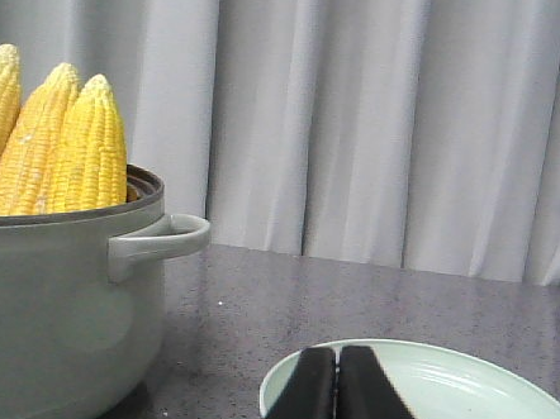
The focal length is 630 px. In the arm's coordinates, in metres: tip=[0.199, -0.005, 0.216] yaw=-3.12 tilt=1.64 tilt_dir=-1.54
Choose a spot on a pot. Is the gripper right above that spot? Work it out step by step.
Pot: at (51, 305)
Where the gripper would land: (340, 394)
Offset right in the image ≈ -0.129 m
Offset up in the image ≈ 0.175 m
Image right, in the arm's axes = (cos(yaw), sin(yaw)) = (cos(-3.12), sin(-3.12)) = (-1.000, -0.022)
Image up, in the arm's axes = (-sin(yaw), cos(yaw)) = (0.022, -1.000)
Move = offset right * image right + offset up * image up = -0.129 * (-1.000, -0.022) + 0.175 * (0.022, -1.000) = (0.133, -0.172) m
New position = tip + move = (0.199, -0.005) + (0.133, -0.172) = (0.332, -0.177) m
Distance to move = sqrt(0.133^2 + (-0.172)^2) = 0.217 m
Lined up (within 0.02 m)? 0.217 >= 0.02, so no
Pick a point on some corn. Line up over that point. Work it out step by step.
Corn: at (17, 193)
Where the gripper would land: (340, 394)
Offset right in the image ≈ -0.198 m
Offset up in the image ≈ 0.290 m
Image right, in the arm's axes = (cos(yaw), sin(yaw)) = (cos(-3.12), sin(-3.12)) = (-1.000, -0.022)
Image up, in the arm's axes = (-sin(yaw), cos(yaw)) = (0.022, -1.000)
Move = offset right * image right + offset up * image up = -0.198 * (-1.000, -0.022) + 0.290 * (0.022, -1.000) = (0.204, -0.286) m
New position = tip + move = (0.199, -0.005) + (0.204, -0.286) = (0.403, -0.291) m
Distance to move = sqrt(0.204^2 + (-0.286)^2) = 0.351 m
Lined up before moving (within 0.02 m)? 0.351 >= 0.02, so no
